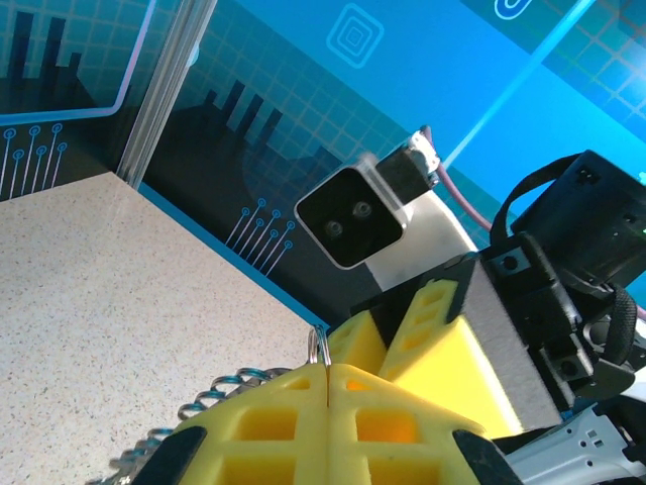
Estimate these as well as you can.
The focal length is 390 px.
larger camera distance the point at <404, 200> or the point at <358, 125> = point at <358, 125>
the point at <159, 386> farther than the point at <511, 390> by (millimeters) = 418
farther of the point at <361, 23> and the point at <212, 217> = point at <212, 217>
depth reading for the point at <555, 208> (millimeters) = 207
est. distance the point at <358, 125> to the point at <404, 200> (millimeters) = 530
est. distance the point at <361, 23> to the point at <511, 390> (millimeters) = 632
